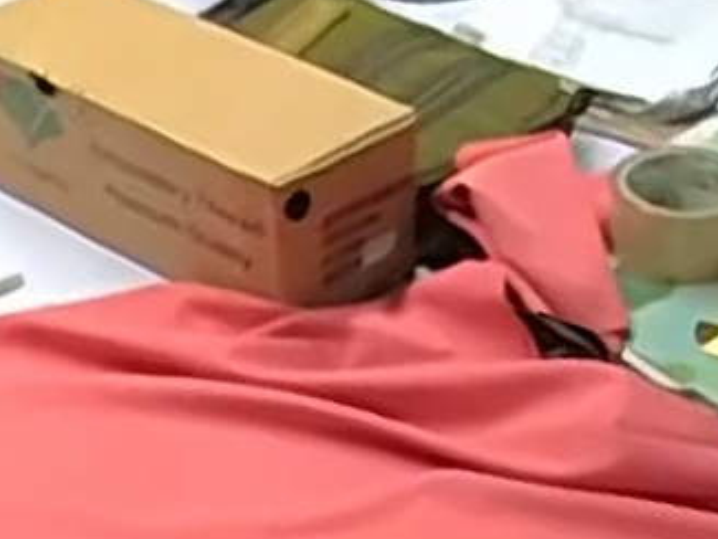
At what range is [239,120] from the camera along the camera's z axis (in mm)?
1029

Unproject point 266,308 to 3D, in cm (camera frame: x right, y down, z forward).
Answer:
(-5.7, 2.4, 100.5)

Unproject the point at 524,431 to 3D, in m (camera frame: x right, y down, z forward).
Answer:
(0.093, 0.091, 0.920)

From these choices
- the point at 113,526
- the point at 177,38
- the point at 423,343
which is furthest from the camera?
the point at 177,38

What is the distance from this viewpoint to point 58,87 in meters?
1.094

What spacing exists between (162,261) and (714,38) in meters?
0.519

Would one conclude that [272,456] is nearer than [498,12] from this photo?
Yes

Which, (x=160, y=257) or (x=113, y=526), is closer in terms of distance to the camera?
(x=113, y=526)

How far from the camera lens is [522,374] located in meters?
0.949

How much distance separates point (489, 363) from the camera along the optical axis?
3.170 feet

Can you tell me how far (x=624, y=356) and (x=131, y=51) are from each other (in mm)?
380

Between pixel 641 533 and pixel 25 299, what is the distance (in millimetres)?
449

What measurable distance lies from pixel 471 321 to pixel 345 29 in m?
0.350

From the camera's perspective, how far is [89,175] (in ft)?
3.646

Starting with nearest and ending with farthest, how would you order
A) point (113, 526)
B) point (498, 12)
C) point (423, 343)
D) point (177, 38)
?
point (113, 526) → point (423, 343) → point (177, 38) → point (498, 12)

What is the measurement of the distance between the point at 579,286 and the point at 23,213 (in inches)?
16.38

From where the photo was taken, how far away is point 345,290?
104.4 cm

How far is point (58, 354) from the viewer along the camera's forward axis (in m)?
0.999

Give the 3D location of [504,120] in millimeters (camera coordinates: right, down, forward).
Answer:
(104, -107, 1182)

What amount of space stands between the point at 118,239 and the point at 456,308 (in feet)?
0.818

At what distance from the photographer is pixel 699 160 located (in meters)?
1.085

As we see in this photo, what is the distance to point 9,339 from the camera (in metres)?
1.012

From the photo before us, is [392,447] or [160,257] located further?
[160,257]
